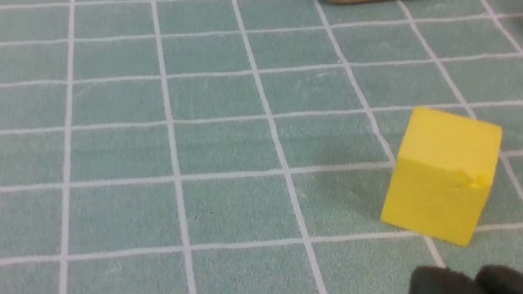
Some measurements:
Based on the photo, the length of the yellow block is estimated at 4.9 centimetres.
